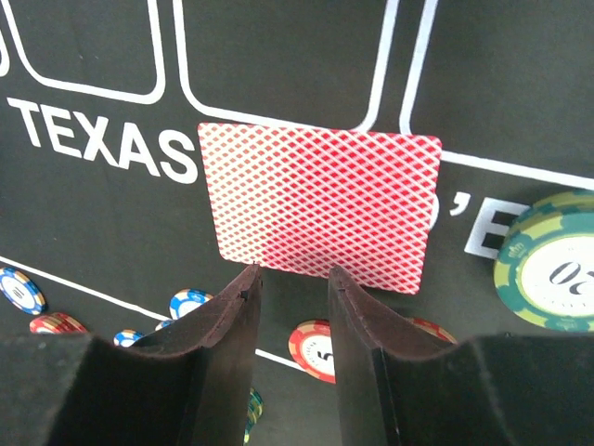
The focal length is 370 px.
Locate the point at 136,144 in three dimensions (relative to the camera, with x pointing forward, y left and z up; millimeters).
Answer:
(153, 68, 35)

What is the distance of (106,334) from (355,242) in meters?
0.20

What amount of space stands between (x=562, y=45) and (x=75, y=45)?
0.531ft

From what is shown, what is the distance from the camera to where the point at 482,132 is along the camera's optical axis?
0.348 ft

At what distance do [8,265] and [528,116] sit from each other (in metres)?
0.30

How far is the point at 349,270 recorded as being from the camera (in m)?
0.15

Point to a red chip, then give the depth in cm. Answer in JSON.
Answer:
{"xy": [315, 348], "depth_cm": 17.5}

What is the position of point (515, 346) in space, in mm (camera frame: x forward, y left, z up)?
(34, -20, -11)

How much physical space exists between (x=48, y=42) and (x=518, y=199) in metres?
0.18

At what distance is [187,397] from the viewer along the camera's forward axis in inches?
2.19

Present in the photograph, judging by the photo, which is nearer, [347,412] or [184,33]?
[347,412]

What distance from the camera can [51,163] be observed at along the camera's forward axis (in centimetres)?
17.8

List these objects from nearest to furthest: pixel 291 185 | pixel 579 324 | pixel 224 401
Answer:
pixel 224 401 < pixel 579 324 < pixel 291 185

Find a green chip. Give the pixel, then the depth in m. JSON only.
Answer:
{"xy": [553, 274], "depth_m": 0.100}

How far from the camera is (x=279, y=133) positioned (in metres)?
0.13

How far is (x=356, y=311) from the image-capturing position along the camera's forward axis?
95 mm

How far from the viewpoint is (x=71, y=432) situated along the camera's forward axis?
0.03 m

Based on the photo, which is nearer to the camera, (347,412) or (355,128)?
(347,412)

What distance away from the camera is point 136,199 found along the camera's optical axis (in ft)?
0.56
